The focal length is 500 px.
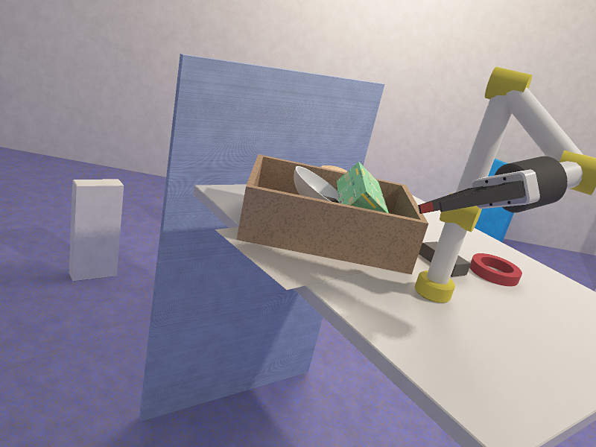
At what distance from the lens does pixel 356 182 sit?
1.111 m

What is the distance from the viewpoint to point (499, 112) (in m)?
0.867

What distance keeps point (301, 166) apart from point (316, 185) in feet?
0.202

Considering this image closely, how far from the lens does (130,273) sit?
261.6 centimetres

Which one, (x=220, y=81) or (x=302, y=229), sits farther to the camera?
(x=220, y=81)

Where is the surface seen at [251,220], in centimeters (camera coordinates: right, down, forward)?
(-9.6, -0.5, 102.9)

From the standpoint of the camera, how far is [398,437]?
75.94 inches

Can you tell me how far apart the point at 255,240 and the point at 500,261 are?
0.592 meters

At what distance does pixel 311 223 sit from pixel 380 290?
19.4 cm

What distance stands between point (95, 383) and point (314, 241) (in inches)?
49.96

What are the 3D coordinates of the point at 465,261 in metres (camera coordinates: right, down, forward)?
(0.373, 0.084, 1.116)

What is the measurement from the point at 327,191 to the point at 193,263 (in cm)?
57.3

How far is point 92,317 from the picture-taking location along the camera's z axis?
2.213 meters

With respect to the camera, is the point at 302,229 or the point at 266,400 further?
the point at 266,400

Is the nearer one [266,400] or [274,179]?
[274,179]

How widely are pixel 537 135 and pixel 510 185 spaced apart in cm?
20.4

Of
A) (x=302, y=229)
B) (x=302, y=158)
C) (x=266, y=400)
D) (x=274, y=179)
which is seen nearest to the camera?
(x=302, y=229)

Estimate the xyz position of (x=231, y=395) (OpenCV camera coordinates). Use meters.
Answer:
(-0.260, 0.672, 1.949)

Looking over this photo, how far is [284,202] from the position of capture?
1.012 meters

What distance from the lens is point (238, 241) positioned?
1.040 metres

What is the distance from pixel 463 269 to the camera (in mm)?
1105

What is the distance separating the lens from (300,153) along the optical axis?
163.6cm

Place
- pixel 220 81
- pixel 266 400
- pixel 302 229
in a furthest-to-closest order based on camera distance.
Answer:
pixel 266 400
pixel 220 81
pixel 302 229
